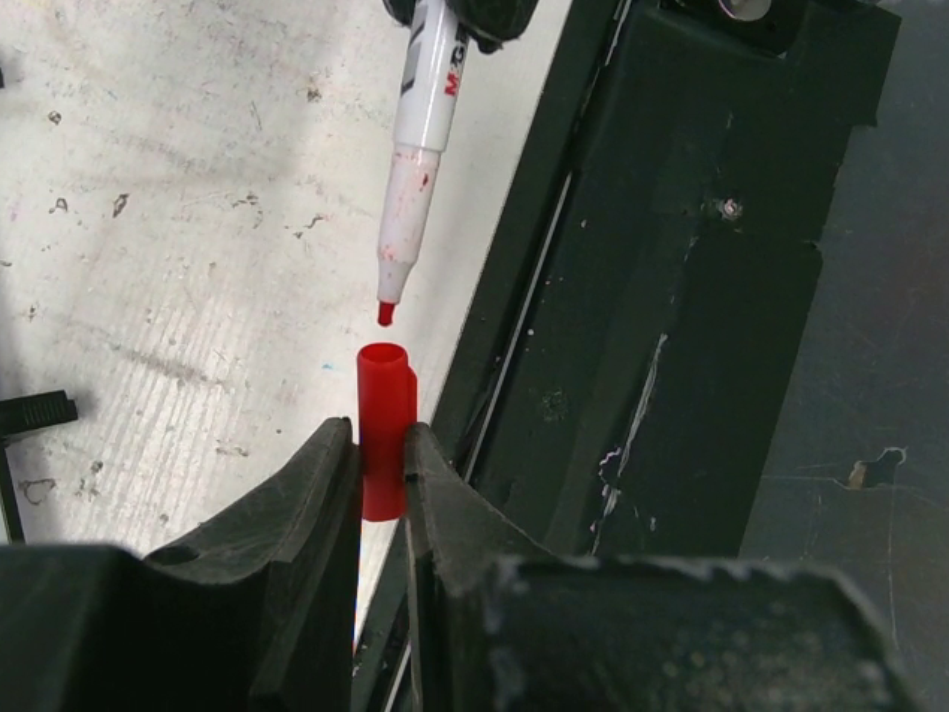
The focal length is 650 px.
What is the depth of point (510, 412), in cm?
29.4
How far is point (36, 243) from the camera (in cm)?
26.4
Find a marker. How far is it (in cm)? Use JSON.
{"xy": [438, 38], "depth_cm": 10.5}
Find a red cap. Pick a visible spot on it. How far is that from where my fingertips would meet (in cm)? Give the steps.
Where the fingertips would meet: at (379, 434), depth ≈ 14.9 cm
Red cap: at (384, 376), depth ≈ 13.4 cm
Forward = object depth - fingertip depth = 13.4 - 14.9 = -1.5 cm
Right of the fingertips ≈ 0.2 cm
Down from the fingertips ≈ -1.4 cm
Total distance = √(forward² + right² + down²) = √((-1.5)² + 0.2² + (-1.4)²) = 2.1 cm
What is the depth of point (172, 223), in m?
0.273
